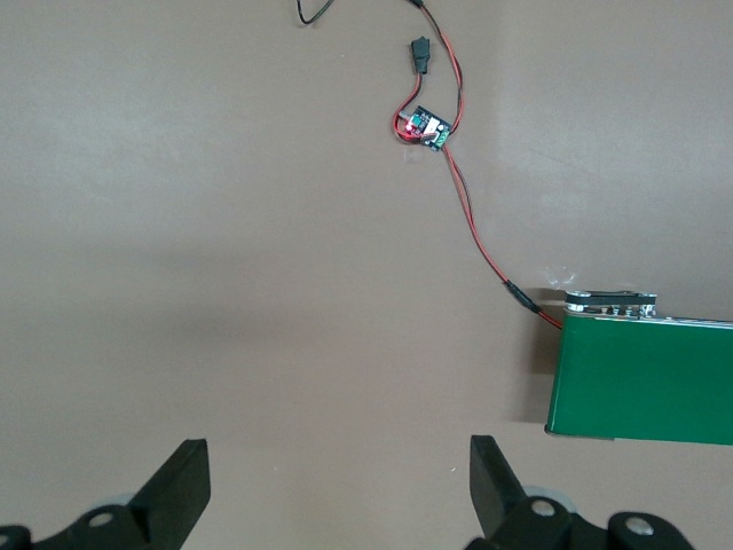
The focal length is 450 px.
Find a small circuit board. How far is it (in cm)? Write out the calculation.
Position in the image: (424, 125)
Edges: (409, 117), (445, 139)
Span in the image = √((445 - 409)² + (139 - 117)²) = 42 px
True span ≈ 5.1 cm
Distance = focal length × true span / span in the image = 450 × 5.1 / 42 = 54.6 cm
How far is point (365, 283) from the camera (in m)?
0.58
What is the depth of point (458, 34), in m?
0.52
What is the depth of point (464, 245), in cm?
56.7
